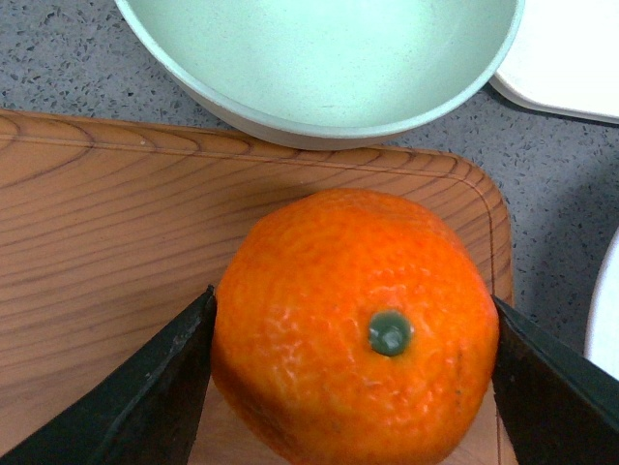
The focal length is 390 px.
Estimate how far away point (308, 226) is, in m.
0.083
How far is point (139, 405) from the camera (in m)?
0.063
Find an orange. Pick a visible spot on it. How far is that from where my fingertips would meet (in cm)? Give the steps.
Where the fingertips would meet: pixel (348, 308), depth: about 10.2 cm
Orange: pixel (340, 257), depth: about 7.6 cm
Forward = object depth - fingertip depth = 7.6 - 10.2 = -2.6 cm
Right of the fingertips: about -0.4 cm
Down from the fingertips: about -1.5 cm
Straight-line distance = sqrt(forward^2 + right^2 + down^2) = sqrt((-2.6)^2 + (-0.4)^2 + (-1.5)^2) = 3.0 cm
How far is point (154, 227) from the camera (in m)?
0.138
